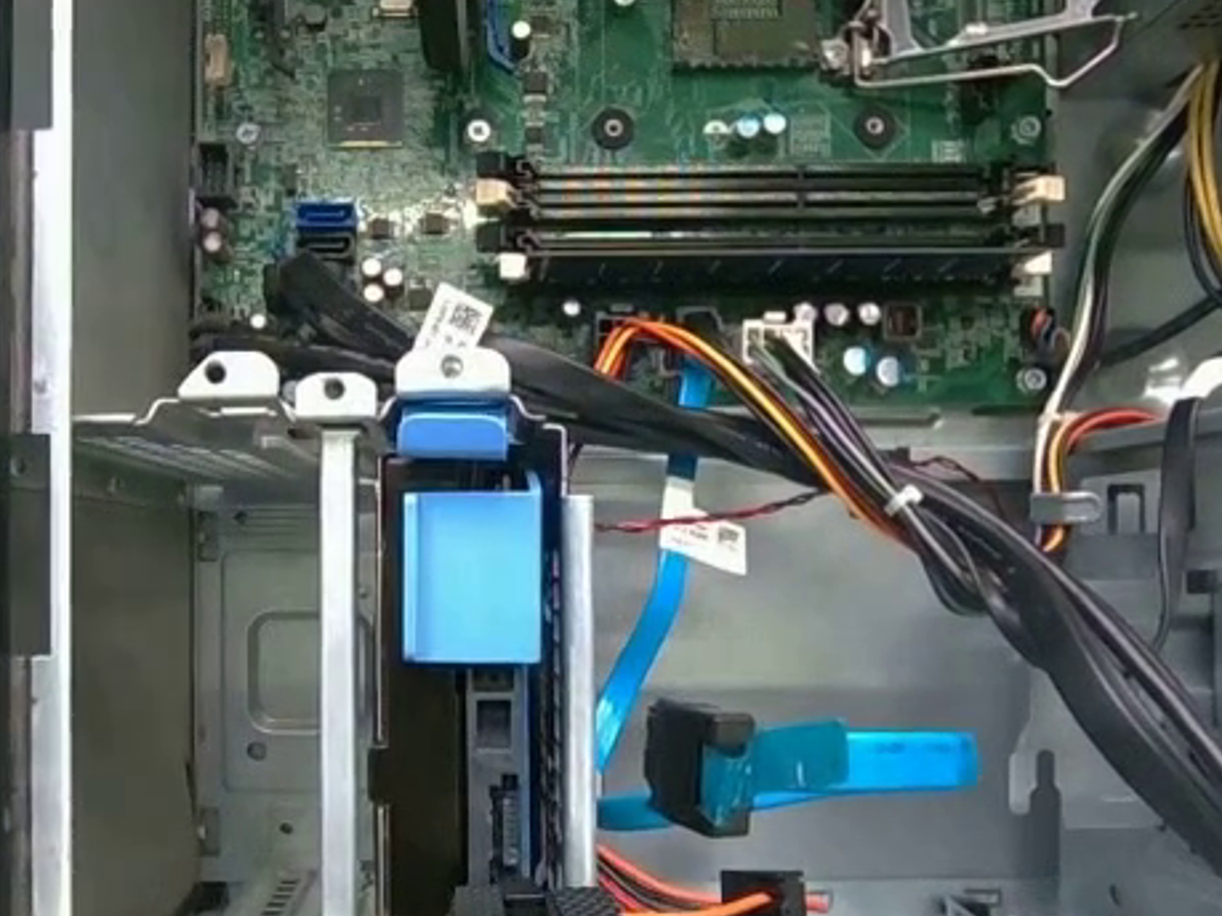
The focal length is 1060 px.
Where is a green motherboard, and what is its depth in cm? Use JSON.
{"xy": [653, 14], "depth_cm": 30.4}
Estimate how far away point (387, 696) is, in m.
0.17
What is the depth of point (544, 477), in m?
0.17
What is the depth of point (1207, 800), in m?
0.19
